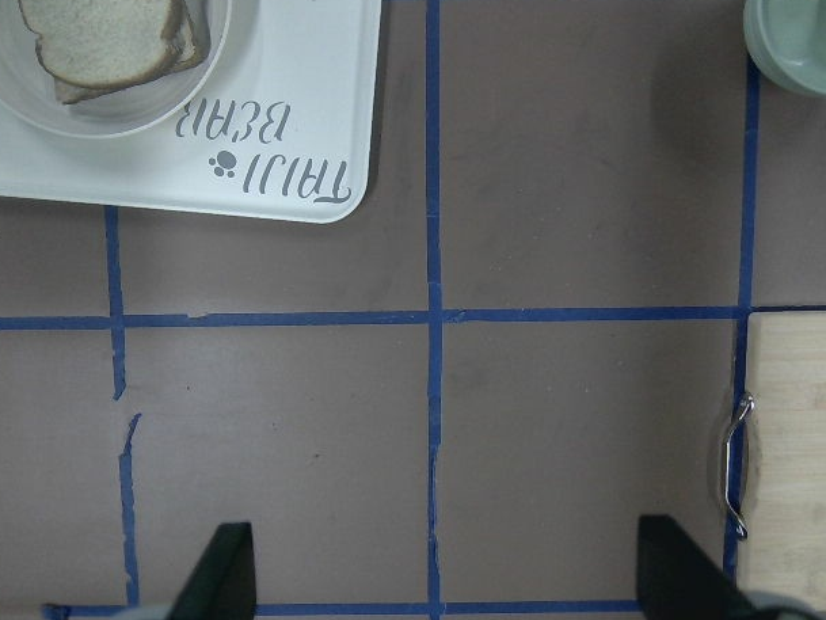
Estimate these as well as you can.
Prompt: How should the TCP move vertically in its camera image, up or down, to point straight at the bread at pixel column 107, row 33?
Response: Up

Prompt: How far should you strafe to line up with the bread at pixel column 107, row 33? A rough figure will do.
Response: 8 inches left

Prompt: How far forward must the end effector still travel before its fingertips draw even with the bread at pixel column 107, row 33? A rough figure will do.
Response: 11 inches

